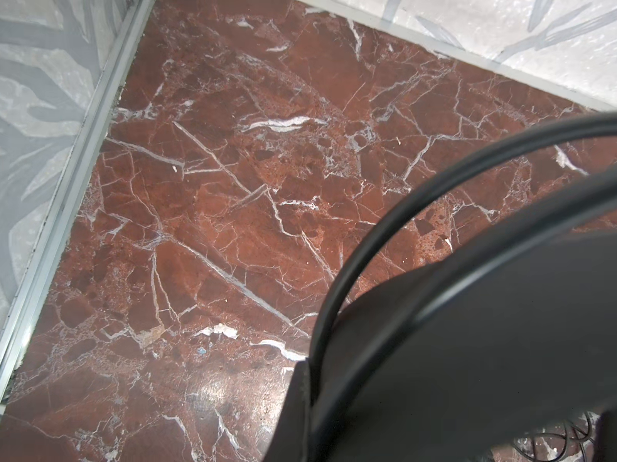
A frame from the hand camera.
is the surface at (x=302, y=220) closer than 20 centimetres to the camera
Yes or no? No.
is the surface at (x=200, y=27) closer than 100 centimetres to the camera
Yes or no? Yes.
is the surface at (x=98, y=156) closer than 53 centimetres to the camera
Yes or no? Yes.
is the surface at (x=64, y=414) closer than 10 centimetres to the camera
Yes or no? No.
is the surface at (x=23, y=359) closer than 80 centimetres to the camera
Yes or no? Yes.
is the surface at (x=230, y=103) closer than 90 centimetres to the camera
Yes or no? Yes.
